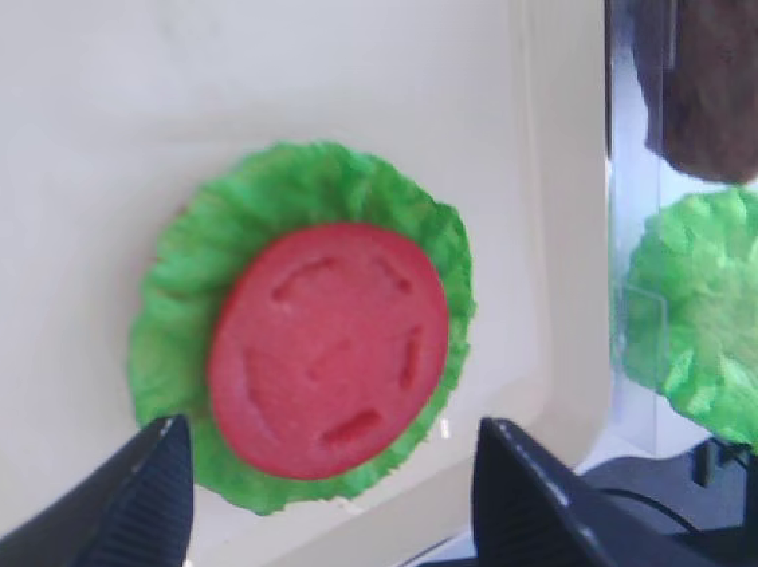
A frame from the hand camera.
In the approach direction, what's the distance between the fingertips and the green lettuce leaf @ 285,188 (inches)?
3
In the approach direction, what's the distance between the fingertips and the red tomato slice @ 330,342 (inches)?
3
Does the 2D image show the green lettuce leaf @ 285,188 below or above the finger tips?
Above.
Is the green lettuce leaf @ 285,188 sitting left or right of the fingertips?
left
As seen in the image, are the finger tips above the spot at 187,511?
Yes.
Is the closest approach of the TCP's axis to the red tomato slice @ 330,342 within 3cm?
Yes.
